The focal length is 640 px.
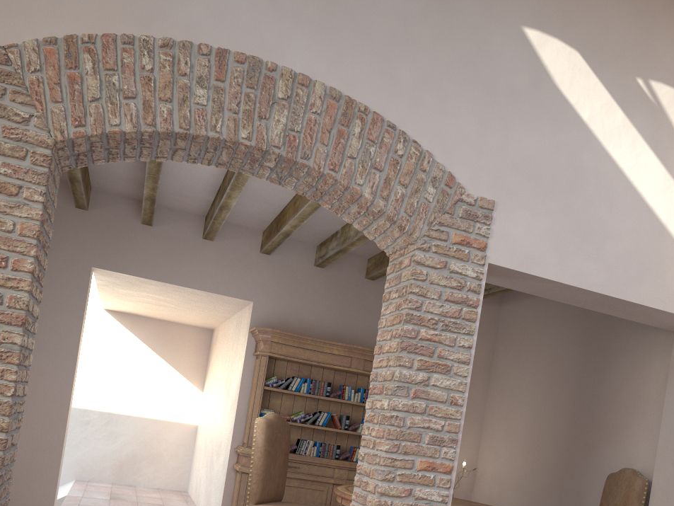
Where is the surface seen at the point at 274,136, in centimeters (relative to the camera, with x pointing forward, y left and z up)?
(339, 30, 54)

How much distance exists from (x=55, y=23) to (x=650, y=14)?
3.35 m

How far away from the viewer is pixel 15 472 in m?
5.22

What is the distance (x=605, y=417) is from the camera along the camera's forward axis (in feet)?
16.4

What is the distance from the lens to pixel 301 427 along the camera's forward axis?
600 centimetres

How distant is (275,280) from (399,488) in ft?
10.9

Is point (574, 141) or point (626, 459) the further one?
point (626, 459)

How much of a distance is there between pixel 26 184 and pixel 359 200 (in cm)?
157

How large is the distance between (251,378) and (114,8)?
3.50 metres

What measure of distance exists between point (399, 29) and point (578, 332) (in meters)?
3.18

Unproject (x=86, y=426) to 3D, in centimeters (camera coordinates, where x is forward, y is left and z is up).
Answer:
(811, 324, -219)

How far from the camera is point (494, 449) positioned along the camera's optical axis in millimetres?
6335

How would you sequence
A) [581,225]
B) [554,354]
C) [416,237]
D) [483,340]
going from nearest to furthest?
[416,237] → [581,225] → [554,354] → [483,340]

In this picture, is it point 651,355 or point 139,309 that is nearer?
point 651,355

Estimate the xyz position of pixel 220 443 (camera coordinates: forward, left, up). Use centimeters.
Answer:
(641, 122, -192)

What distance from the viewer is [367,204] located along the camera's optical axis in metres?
3.53

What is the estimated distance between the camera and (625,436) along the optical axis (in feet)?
15.5

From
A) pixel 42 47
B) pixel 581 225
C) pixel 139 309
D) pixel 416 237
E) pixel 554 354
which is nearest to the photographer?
pixel 42 47

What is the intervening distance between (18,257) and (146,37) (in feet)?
3.80

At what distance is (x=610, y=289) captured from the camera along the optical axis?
390 centimetres

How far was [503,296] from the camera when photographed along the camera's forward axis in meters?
7.02

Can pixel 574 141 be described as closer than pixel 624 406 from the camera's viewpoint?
Yes

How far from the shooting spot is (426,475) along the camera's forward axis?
3288 millimetres
